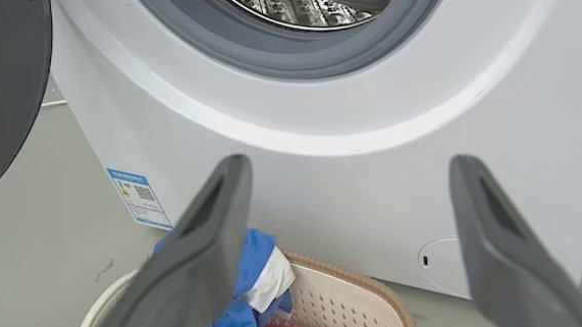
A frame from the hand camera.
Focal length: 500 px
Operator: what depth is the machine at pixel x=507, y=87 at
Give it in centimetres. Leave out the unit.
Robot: 38.3
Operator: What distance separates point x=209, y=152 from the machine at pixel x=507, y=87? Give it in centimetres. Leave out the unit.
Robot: 34.1
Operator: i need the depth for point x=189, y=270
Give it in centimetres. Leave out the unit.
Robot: 8.9
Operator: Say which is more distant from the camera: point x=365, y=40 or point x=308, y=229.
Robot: point x=308, y=229
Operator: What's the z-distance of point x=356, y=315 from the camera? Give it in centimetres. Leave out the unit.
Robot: 53.2
